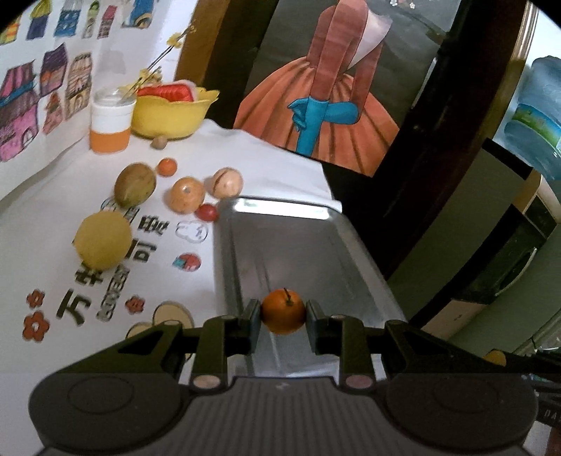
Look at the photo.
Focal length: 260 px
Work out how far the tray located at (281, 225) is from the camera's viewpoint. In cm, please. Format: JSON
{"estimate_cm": 37.4}
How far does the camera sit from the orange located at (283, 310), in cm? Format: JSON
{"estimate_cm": 13.4}
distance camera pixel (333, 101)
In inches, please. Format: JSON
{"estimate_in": 31.5}
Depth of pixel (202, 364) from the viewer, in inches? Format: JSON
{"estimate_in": 2.6}
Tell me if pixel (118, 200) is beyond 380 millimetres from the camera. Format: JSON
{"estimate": false}
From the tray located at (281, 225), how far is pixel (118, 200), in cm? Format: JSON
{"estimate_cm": 22.5}
